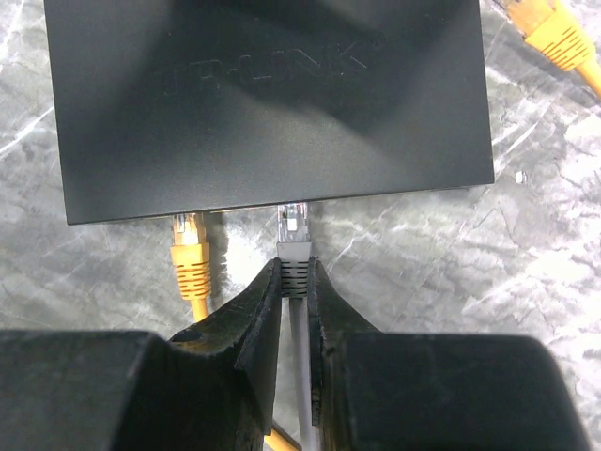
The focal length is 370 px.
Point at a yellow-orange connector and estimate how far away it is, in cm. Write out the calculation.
Location: (191, 258)
Endpoints: (174, 268), (208, 266)
Size in pixels = √((208 - 174)² + (268 - 266)²) = 34 px
Actual size ≈ 1.4 cm
Depth = focal length · actual size / size in pixels = 370 · 1.4 / 34 = 15.2 cm
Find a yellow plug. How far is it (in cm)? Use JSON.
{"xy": [549, 27], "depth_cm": 13.3}
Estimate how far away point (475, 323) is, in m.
0.153
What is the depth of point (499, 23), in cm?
14.9
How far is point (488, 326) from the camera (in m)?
0.153
